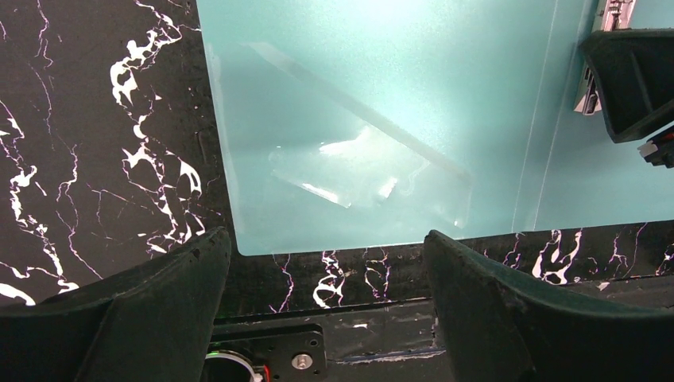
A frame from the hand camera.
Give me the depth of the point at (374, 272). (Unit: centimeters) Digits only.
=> 30.3
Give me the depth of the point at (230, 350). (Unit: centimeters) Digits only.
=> 31.4
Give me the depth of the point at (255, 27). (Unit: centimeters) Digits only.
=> 21.6
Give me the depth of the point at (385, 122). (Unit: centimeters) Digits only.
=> 24.9
